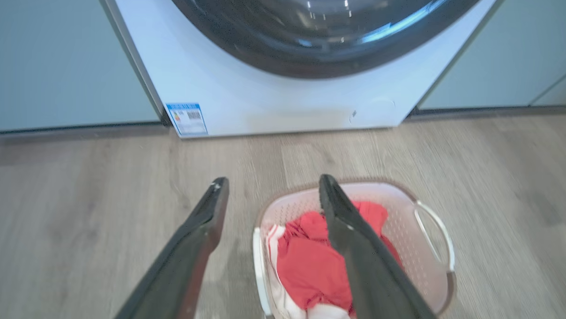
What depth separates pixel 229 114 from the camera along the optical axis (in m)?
0.51

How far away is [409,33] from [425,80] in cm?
19.4

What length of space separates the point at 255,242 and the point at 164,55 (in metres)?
0.33

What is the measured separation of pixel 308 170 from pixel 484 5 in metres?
0.46

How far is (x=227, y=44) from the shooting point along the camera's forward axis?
0.33 m

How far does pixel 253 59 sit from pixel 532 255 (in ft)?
2.52

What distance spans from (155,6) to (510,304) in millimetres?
852

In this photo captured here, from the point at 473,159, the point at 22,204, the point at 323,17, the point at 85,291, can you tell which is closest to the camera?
the point at 323,17

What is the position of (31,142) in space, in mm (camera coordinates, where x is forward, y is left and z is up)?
(566, 664, 43)

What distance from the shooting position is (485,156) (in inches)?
26.37

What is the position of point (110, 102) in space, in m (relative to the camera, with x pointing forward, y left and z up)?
(0.452, 0.351, 0.115)

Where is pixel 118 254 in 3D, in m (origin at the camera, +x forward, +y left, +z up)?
(0.452, 0.331, -0.192)

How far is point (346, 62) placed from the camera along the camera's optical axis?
0.39 metres

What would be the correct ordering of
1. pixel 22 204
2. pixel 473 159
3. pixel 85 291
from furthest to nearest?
pixel 473 159, pixel 22 204, pixel 85 291

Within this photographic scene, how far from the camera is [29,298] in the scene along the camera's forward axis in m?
0.40

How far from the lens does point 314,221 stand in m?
0.45

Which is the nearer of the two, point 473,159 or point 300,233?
point 300,233

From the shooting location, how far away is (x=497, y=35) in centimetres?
43.9

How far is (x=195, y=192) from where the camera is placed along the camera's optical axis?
53.2cm

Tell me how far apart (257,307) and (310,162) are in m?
0.34

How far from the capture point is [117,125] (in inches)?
20.83

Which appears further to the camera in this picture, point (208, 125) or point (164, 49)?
point (208, 125)

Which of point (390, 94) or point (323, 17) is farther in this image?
point (390, 94)
